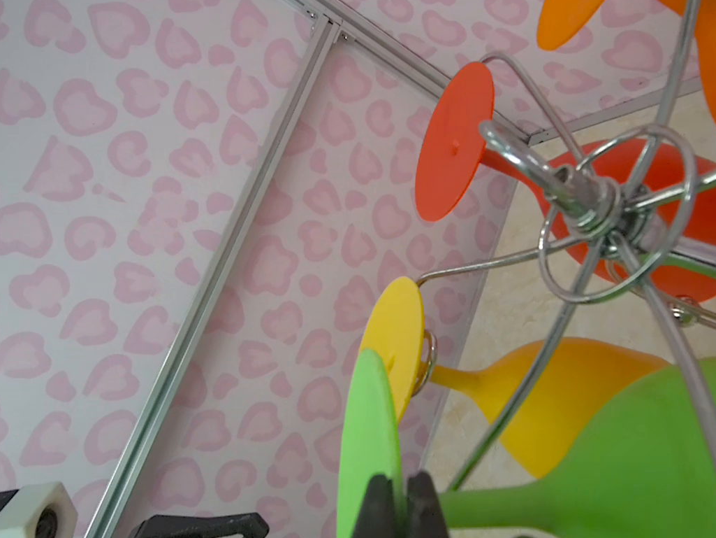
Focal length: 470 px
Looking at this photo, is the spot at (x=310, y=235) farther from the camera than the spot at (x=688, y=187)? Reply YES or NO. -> YES
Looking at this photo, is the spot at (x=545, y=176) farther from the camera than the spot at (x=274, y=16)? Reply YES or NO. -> NO
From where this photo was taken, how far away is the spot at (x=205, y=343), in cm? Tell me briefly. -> The distance from the camera to the spot at (x=205, y=343) is 70.9 centimeters.
